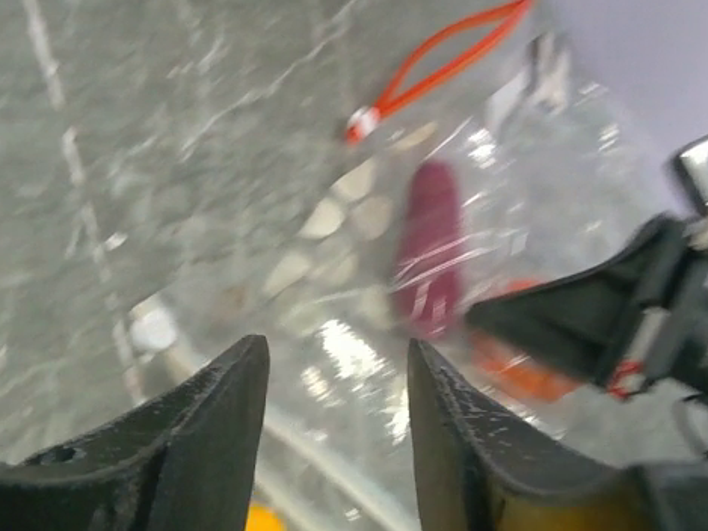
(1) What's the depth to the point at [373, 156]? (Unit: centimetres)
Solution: Roughly 42.2 cm
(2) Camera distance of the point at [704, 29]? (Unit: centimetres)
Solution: Roughly 64.5 cm
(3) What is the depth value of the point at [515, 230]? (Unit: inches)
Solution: Roughly 19.0 in
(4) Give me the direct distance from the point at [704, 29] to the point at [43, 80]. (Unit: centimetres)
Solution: Roughly 66.3 cm
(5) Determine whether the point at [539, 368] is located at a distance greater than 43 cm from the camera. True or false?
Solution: False
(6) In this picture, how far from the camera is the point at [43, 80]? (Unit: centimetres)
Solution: Roughly 30.3 cm
